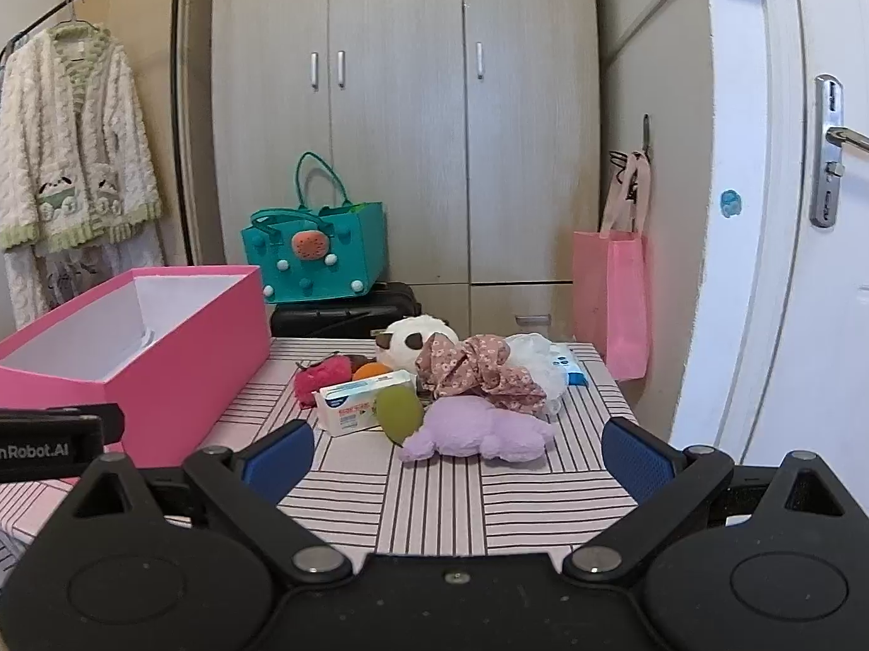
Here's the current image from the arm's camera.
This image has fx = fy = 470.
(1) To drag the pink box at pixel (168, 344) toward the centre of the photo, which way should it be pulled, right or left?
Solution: Right.
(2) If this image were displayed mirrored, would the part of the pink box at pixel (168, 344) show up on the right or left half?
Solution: Right.
